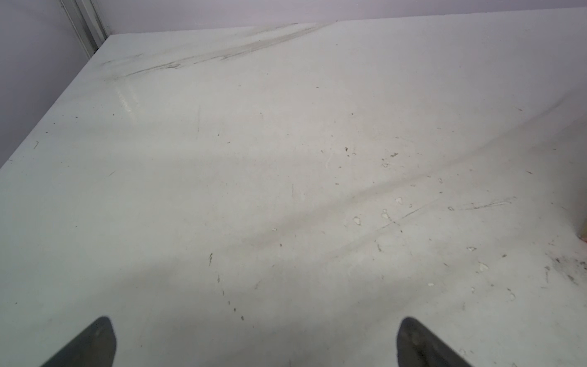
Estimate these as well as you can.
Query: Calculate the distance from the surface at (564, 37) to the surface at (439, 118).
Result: 20.0 centimeters
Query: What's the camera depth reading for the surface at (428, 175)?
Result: 21.5 centimeters
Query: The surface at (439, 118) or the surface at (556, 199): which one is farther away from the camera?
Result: the surface at (439, 118)
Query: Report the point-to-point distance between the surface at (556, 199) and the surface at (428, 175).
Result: 7.4 centimeters
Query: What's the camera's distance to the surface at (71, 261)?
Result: 16.8 centimeters
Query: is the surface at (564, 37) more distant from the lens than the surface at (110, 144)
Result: yes
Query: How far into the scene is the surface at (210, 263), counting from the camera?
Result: 17.1 centimeters
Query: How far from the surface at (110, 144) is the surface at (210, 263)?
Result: 15.1 centimeters
